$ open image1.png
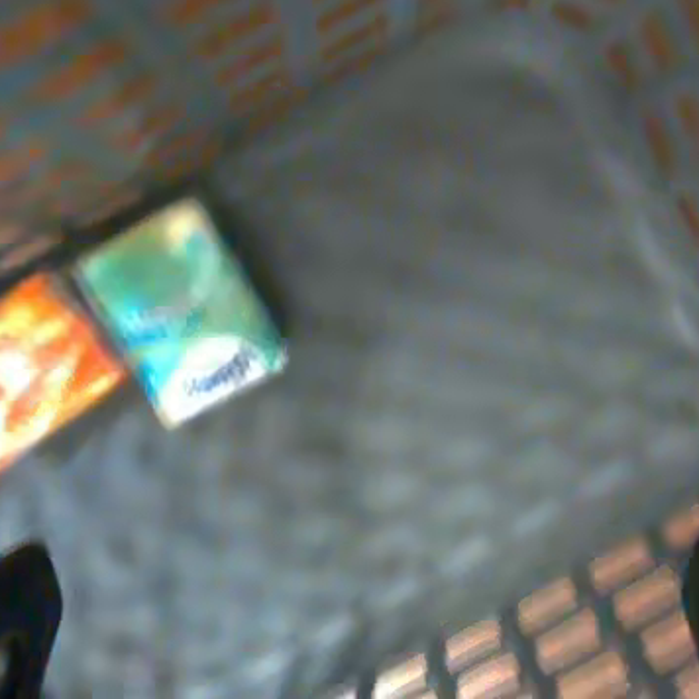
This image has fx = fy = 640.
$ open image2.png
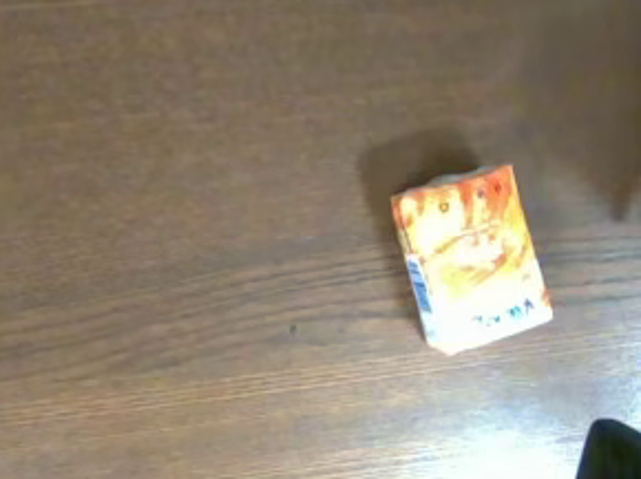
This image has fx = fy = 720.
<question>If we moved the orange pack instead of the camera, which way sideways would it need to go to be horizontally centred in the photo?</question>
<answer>Left</answer>
